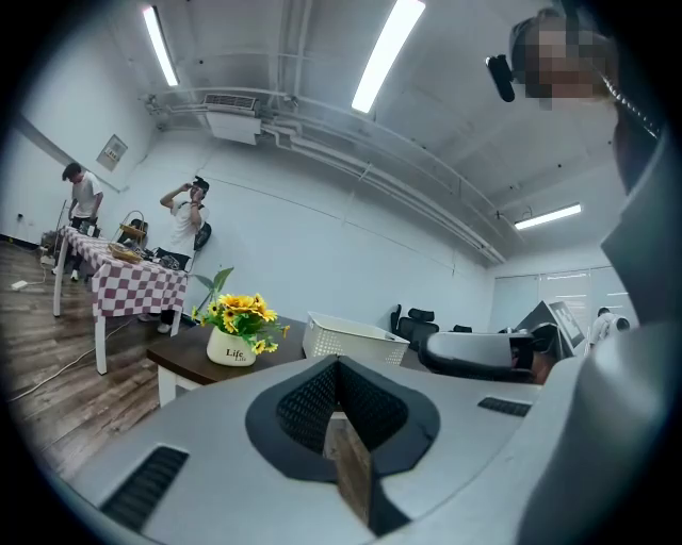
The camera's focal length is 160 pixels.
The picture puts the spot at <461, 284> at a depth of 2.81 m.
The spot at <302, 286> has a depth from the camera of 2.10 m.
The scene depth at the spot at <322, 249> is 2.21 m.
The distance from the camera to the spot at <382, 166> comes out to 2.44 m.
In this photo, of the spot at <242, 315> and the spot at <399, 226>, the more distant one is the spot at <399, 226>.
